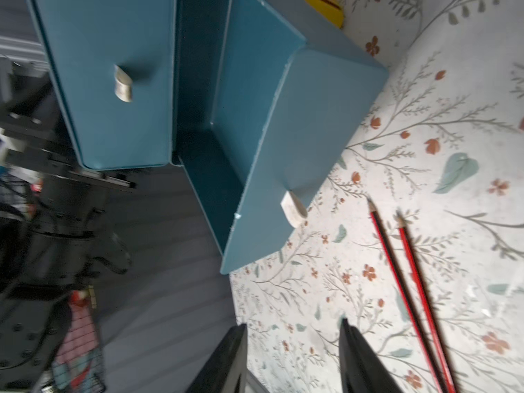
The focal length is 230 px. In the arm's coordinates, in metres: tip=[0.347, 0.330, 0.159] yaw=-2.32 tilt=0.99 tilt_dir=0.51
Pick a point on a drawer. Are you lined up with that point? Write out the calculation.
Drawer: at (97, 35)
Where the gripper would land, going straight down: (457, 255)
Error right in the picture ≈ -0.151 m
Error up in the picture ≈ 0.141 m
Picture right, in the arm's axes = (cos(yaw), sin(yaw)) = (cos(-2.32), sin(-2.32)) = (-0.681, -0.732)
Picture up, in the arm's axes = (-sin(yaw), cos(yaw)) = (0.732, -0.681)
Move = error right × picture right + error up × picture up = -0.151 × (-0.681, -0.732) + 0.141 × (0.732, -0.681) = (0.206, 0.015) m
Target = tip + move = (0.347, 0.330) + (0.206, 0.015) = (0.553, 0.345) m
Distance to move = √(0.206² + 0.015²) = 0.207 m
Lined up (within 0.02 m)? 0.207 ≥ 0.02, so no
